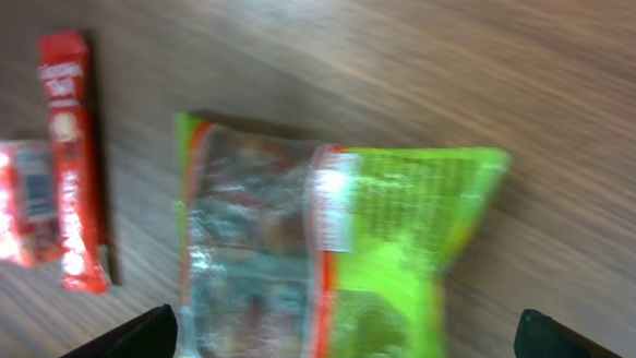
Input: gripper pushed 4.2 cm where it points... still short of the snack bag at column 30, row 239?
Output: yes
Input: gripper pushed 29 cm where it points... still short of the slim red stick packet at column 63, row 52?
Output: no
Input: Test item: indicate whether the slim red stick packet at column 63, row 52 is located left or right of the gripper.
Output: left
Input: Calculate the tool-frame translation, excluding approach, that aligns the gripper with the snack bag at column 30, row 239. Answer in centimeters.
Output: left: 18.8 cm, then down: 3.9 cm
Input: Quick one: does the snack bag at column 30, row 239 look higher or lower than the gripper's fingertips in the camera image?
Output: higher
